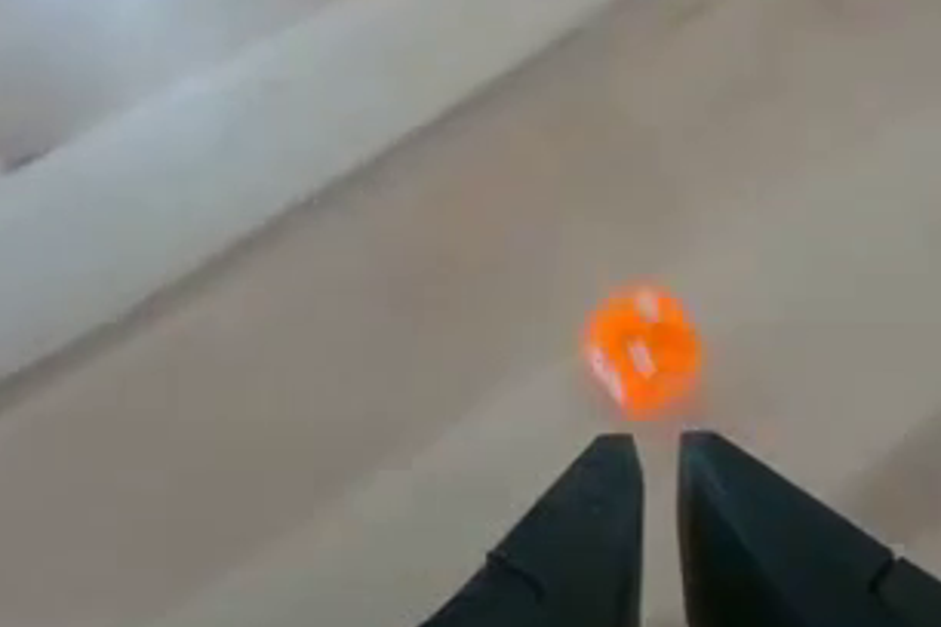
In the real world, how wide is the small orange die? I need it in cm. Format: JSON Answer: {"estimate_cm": 1.7}
